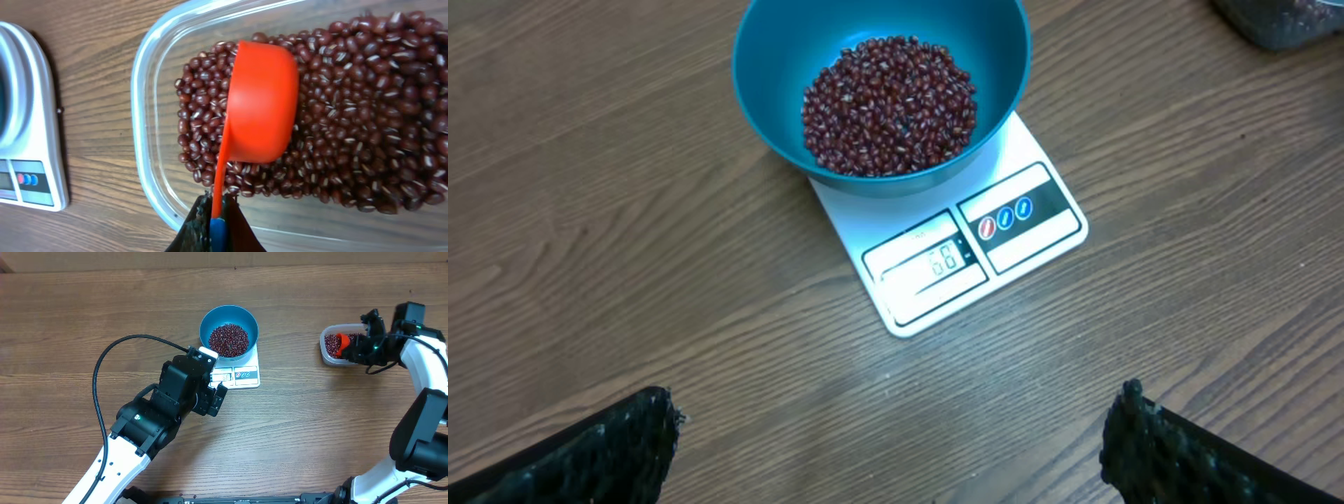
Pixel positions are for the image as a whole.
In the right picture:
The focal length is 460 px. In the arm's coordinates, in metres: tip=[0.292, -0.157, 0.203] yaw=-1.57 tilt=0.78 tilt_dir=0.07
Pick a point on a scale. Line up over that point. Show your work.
Scale: at (965, 252)
Where the gripper would land: (915, 406)
Error right in the image ~ 0.034 m
Error up in the image ~ 0.098 m
Image right, in the arm's axes = (cos(yaw), sin(yaw)) = (cos(-1.57), sin(-1.57)) = (0.001, -1.000)
Image up, in the arm's axes = (-sin(yaw), cos(yaw)) = (1.000, 0.001)
Move = error right * image right + error up * image up = 0.034 * (0.001, -1.000) + 0.098 * (1.000, 0.001) = (0.098, -0.034) m
New position = tip + move = (0.292, -0.157) + (0.098, -0.034) = (0.390, -0.191) m
Distance to move = sqrt(0.098**2 + (-0.034)**2) = 0.104 m
Already lined up (within 0.02 m)? 0.104 >= 0.02, so no
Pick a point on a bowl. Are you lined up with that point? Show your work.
Bowl: at (770, 83)
Where the gripper would land: (915, 406)
Error right in the image ~ -0.089 m
Error up in the image ~ 0.193 m
Image right, in the arm's axes = (cos(yaw), sin(yaw)) = (cos(-1.57), sin(-1.57)) = (0.001, -1.000)
Image up, in the arm's axes = (-sin(yaw), cos(yaw)) = (1.000, 0.001)
Move = error right * image right + error up * image up = -0.089 * (0.001, -1.000) + 0.193 * (1.000, 0.001) = (0.193, 0.089) m
New position = tip + move = (0.292, -0.157) + (0.193, 0.089) = (0.485, -0.068) m
Distance to move = sqrt(0.193**2 + 0.089**2) = 0.213 m
Lined up (within 0.02 m)? 0.213 >= 0.02, so no
